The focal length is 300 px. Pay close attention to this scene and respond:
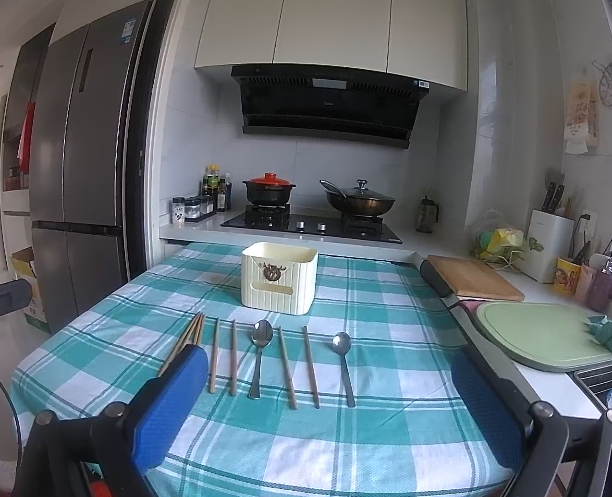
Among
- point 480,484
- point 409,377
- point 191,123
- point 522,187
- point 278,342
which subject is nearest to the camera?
point 480,484

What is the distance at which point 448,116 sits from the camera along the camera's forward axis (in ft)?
4.15

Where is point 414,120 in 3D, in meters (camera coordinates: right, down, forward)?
(0.530, -0.646, 1.310)

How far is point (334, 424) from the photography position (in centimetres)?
34.5

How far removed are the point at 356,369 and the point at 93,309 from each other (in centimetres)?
58.7

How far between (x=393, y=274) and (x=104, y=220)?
120.6 centimetres

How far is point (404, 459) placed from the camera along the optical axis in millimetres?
280

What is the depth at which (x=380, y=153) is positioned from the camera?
1.50 m

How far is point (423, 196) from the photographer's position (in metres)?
1.53

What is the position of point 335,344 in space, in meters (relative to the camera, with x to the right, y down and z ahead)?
(0.053, 0.175, 0.520)

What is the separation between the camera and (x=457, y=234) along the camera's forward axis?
1146mm

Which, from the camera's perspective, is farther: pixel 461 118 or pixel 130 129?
pixel 461 118

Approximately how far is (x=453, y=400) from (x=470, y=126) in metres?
1.09

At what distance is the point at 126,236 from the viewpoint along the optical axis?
107.7 cm

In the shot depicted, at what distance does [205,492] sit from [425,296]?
28.48 inches

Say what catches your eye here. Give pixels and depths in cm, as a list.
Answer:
- teal-checked cloth-covered worktop [286,445]: 30.5 cm
- cream ribbed plastic holder [279,277]: 62.4 cm

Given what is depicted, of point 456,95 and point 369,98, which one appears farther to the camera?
point 369,98

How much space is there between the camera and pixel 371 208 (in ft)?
3.96
